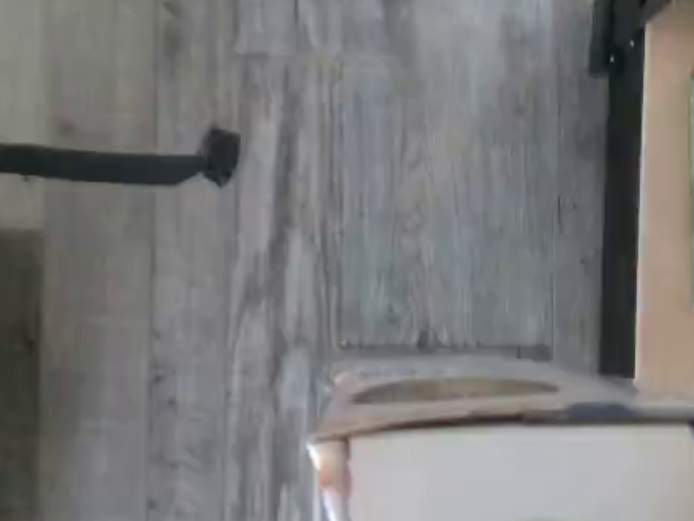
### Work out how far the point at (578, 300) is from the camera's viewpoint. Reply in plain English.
The z-distance from the camera to the point at (578, 300) is 0.613 meters.

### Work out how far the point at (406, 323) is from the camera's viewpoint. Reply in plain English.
The z-distance from the camera to the point at (406, 323) is 0.609 meters.

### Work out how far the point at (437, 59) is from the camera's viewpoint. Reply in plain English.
The z-distance from the camera to the point at (437, 59) is 0.618 meters.

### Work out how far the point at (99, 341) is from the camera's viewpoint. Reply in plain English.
The z-distance from the camera to the point at (99, 341) is 0.604 meters.

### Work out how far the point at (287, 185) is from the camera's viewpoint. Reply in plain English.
The z-distance from the camera to the point at (287, 185) is 0.611 meters.

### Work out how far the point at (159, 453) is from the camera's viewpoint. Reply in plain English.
The z-distance from the camera to the point at (159, 453) is 0.602 meters.

